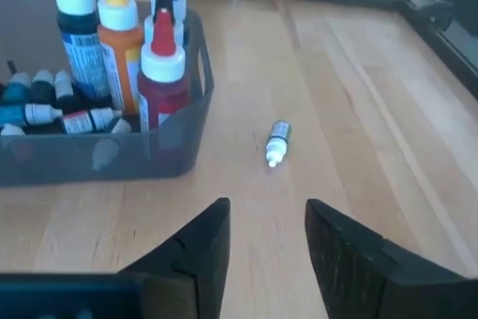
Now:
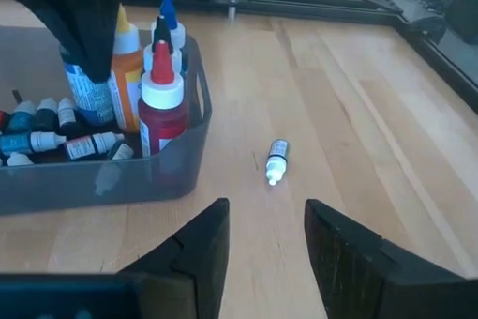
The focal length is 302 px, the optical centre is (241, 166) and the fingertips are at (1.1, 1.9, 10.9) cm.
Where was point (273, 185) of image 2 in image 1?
[273, 166]
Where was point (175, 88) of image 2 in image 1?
[177, 61]
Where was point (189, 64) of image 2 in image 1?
[191, 38]
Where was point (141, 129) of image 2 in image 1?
[140, 103]
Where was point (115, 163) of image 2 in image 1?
[113, 138]
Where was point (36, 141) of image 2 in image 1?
[31, 113]
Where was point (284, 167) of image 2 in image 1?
[285, 149]
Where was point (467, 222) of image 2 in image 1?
[466, 212]
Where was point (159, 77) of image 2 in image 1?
[161, 48]
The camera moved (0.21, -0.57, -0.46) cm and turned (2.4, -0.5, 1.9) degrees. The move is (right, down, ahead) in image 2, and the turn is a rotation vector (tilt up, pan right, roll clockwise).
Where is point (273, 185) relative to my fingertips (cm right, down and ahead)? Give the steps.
Same point in image 1: (273, 166)
Lens distortion: small
Corrected for the turn = (273, 166) rotated by (-2.4, 0.5, -1.9) degrees = (276, 178)
Parallax in y = 178 − 185 = -7 px, too small to triangulate
Estimated depth ≈ 27.3 cm
Right of the camera = (x − centre x) × depth / focal length = (273 − 241) × 27.3 / 302 = 2.9 cm
Down from the camera = (y − centre y) × depth / focal length = (185 − 166) × 27.3 / 302 = 1.7 cm
From the fingertips = (right, down, depth) − fingertips = (2.9, 1.7, 27.3) − (1.1, 1.9, 10.9) = (1.8, -0.2, 16.4) cm
Between the fingers? no
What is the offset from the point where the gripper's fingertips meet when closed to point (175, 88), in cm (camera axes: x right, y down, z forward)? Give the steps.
Same point in image 1: (177, 61)
Lens distortion: small
Corrected for the turn = (177, 61) rotated by (-2.4, 0.5, -1.9) degrees = (177, 77)
Parallax in y = 77 − 88 = -11 px
Pixels from centre = 77 − 166 = -89 px
Depth = (focal length × move down − pixels from centre × move ahead) / parallax = (302 × (-0.57) − (-89) × (-0.46)) / (-11) = (-172.14 − 40.94) / (-11) = -213.08 / (-11) = 19.4 cm
Right of the camera = (x − centre x) × depth / focal length = (175 − 241) × 19.4 / 302 = -4.2 cm
Down from the camera = (y − centre y) × depth / focal length = (88 − 166) × 19.4 / 302 = -5.0 cm
From the fingertips = (right, down, depth) − fingertips = (-4.2, -5.0, 19.4) − (1.1, 1.9, 10.9) = (-5.3, -6.9, 8.5) cm
Between the fingers? no
